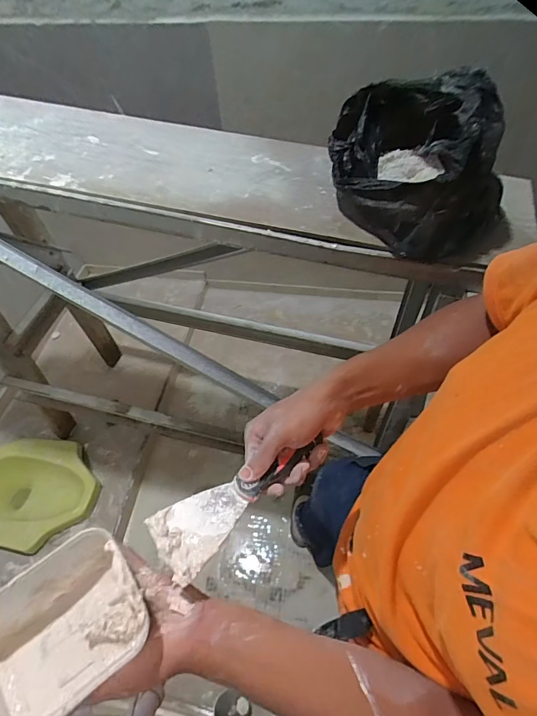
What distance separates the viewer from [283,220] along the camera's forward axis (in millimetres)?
585

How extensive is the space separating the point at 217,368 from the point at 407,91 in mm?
573

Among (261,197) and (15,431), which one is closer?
(261,197)

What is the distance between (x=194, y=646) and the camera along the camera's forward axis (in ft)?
1.207

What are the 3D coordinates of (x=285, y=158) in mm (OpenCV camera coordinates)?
(28, -324, 664)

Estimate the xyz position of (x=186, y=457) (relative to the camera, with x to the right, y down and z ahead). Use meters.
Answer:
(-0.303, 0.368, 1.507)

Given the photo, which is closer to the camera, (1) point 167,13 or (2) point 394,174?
(2) point 394,174

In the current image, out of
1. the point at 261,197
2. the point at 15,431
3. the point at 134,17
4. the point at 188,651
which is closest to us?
the point at 188,651

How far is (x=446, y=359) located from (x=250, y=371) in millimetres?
1308

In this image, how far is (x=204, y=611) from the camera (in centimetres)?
38.2

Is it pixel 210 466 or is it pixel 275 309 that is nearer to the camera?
pixel 210 466

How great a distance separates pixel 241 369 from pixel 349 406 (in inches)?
50.89

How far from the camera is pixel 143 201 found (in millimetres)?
600

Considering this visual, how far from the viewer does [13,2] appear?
1.239 meters

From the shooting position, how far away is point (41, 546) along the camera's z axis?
125.6 centimetres

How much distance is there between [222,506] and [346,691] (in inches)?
7.41

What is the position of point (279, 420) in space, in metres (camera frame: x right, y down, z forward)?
(0.012, 0.063, 0.415)

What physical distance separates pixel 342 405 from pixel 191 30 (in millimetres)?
1384

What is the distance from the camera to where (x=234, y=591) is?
4.155 ft

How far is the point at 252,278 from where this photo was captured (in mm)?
1953

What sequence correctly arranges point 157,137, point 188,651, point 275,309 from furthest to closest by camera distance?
point 275,309 → point 157,137 → point 188,651

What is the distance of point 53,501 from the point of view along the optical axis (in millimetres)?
1384

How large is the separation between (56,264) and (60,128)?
1.825 ft
